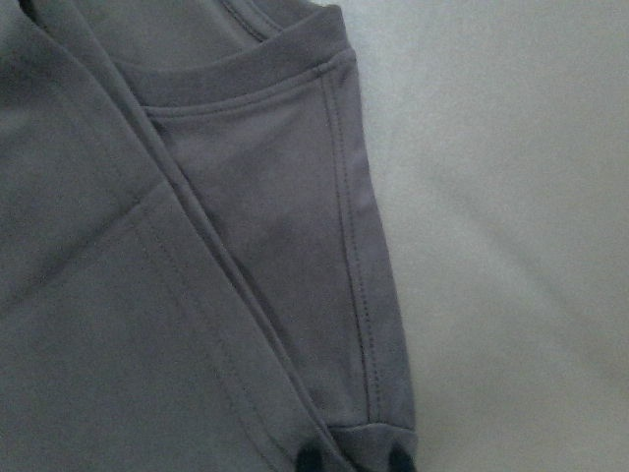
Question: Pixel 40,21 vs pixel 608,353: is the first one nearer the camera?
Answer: No.

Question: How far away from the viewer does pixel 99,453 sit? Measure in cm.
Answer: 16

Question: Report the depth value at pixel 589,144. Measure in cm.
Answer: 16

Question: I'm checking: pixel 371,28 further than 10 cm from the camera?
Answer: Yes.

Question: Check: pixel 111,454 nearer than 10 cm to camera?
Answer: No.

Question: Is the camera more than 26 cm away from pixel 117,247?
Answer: No.

